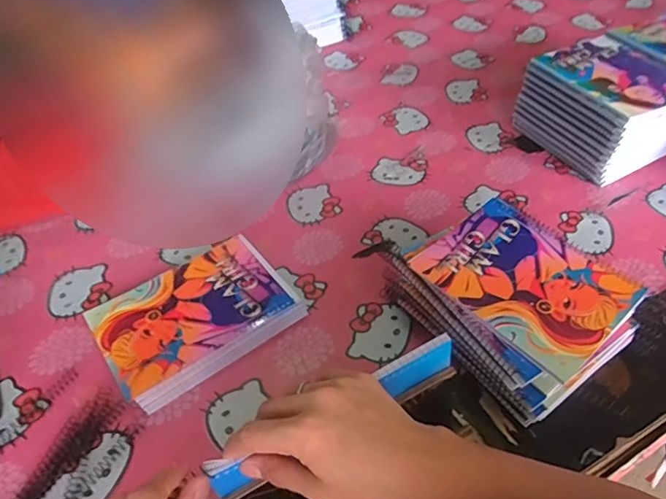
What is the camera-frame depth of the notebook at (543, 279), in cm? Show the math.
Edges: (458, 226), (606, 338)
Actual size across the view ≈ 19.1 cm
Size in the image = sqrt((606 - 458)^2 + (338 - 226)^2) = 186 px
Focal length ≈ 500 px
Depth = focal length * actual size / size in the image = 500 * 19.1 / 186 = 51.3 cm
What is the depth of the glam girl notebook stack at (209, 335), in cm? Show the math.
Edges: (110, 371), (276, 272)
Actual size across the view ≈ 22.4 cm
Size in the image = sqrt((276 - 110)^2 + (371 - 272)^2) = 193 px
Depth = focal length * actual size / size in the image = 500 * 22.4 / 193 = 58.0 cm
